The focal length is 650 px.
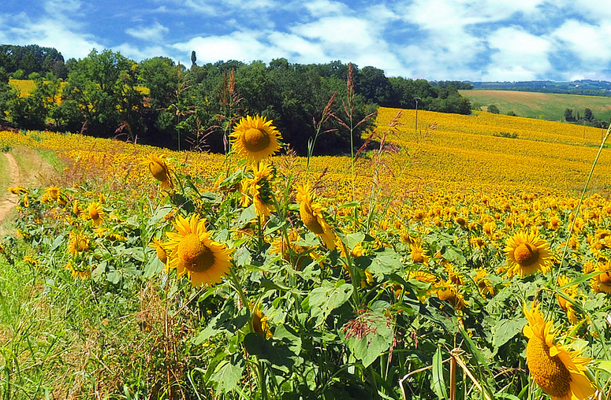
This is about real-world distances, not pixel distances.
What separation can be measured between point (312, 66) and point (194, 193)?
43.9 meters

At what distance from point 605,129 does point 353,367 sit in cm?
128

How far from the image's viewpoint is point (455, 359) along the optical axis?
1519mm

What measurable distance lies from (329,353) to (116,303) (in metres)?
2.16

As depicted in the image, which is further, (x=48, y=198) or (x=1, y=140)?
(x=1, y=140)

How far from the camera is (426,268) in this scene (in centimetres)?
374

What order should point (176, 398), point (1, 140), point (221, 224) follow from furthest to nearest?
point (1, 140)
point (176, 398)
point (221, 224)

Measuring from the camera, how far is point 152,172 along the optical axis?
3.17m

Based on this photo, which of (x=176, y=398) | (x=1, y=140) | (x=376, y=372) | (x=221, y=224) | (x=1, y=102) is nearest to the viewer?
(x=376, y=372)

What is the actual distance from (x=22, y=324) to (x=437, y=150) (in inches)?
1417

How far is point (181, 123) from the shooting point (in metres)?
3.75

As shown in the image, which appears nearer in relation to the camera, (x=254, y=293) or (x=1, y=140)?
(x=254, y=293)

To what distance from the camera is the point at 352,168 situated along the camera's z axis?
127 inches

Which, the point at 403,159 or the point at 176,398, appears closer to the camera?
the point at 176,398

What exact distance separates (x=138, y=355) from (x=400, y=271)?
1.83 meters

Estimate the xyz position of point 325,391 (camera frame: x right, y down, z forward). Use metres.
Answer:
(0.09, 0.75, 2.61)

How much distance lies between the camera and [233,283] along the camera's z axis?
2.52 m

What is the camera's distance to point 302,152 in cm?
740

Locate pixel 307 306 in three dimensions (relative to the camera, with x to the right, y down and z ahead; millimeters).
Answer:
(13, 414, 2578)

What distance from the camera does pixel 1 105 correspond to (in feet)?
185

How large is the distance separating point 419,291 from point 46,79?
49406 millimetres

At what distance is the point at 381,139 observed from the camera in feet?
11.4

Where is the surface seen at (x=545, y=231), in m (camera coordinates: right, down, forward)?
(2.41, 0.32, 6.35)
